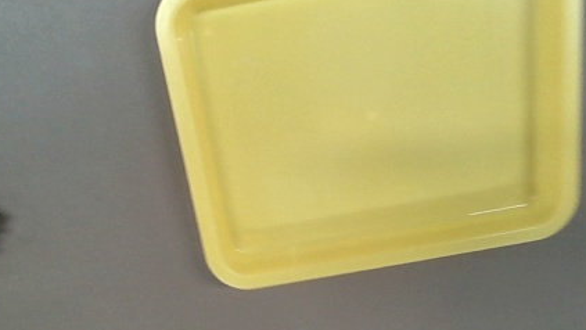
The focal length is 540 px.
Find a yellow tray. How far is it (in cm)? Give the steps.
Location: (376, 97)
Endpoints: (180, 143), (579, 67)
Size in pixels = sqrt((579 - 180)**2 + (143 - 67)**2) = 406 px
Actual size ~ 33.4 cm
Distance from the camera = focal length * actual size / size in pixels = 540 * 33.4 / 406 = 44.4 cm
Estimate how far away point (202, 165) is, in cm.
45.8
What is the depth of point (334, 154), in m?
0.48
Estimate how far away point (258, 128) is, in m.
0.47
